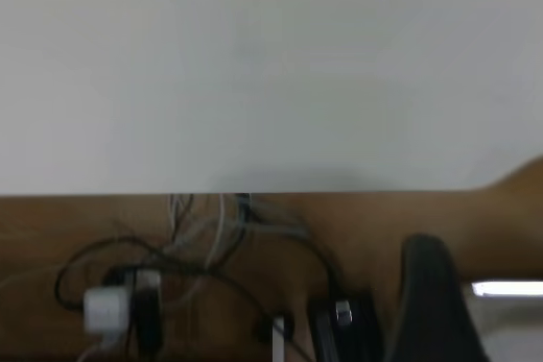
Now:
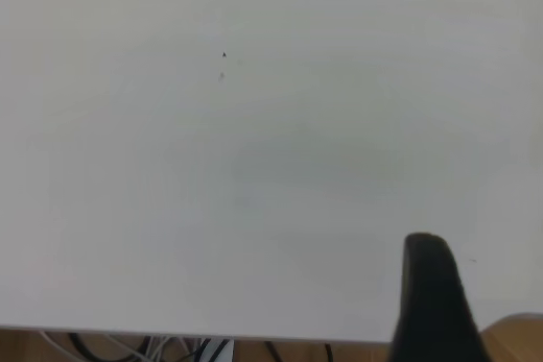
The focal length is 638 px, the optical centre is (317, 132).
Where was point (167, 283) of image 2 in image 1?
[176, 145]
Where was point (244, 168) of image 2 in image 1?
[240, 13]
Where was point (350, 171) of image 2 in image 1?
[359, 8]
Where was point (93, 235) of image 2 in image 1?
[90, 100]
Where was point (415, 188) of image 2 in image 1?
[433, 22]
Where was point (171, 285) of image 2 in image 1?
[181, 147]
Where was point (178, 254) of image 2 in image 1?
[182, 114]
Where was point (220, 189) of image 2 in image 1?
[217, 40]
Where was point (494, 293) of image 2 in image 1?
[518, 132]
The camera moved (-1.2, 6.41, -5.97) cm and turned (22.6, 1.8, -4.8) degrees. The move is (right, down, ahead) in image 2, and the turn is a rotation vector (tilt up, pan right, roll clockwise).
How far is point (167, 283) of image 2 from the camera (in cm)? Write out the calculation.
In image 1: (176, 145)
Lens distortion: small
Corrected for the turn = (176, 145) rotated by (-22.6, -1.8, 4.8) degrees = (129, 399)
Parallax in y = 399 - 283 = 116 px
Pixels from centre = 399 - 132 = 267 px
Depth = (focal length * move down - pixels from centre * move ahead) / parallax = (638 * 6.41 - 267 * (-5.97)) / 116 = (4089.58 - (-1593.99)) / 116 = 5683.57 / 116 = 49.0 cm
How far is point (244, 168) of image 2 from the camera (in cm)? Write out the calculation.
In image 1: (240, 13)
Lens distortion: small
Corrected for the turn = (240, 13) rotated by (-22.6, -1.8, 4.8) degrees = (219, 261)
Parallax in y = 261 - 168 = 93 px
Pixels from centre = 261 - 132 = 129 px
Depth = (focal length * move down - pixels from centre * move ahead) / parallax = (638 * 6.41 - 129 * (-5.97)) / 93 = (4089.58 - (-770.13)) / 93 = 4859.71 / 93 = 52.3 cm
